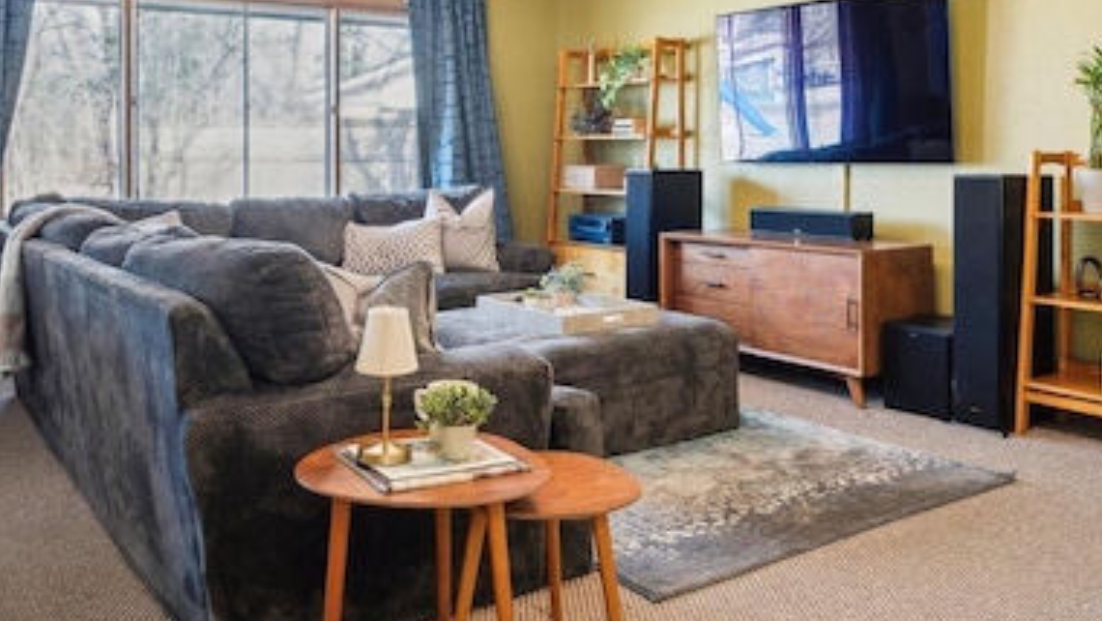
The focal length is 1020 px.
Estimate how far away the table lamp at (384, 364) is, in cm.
208.6
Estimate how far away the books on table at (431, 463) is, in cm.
203.7
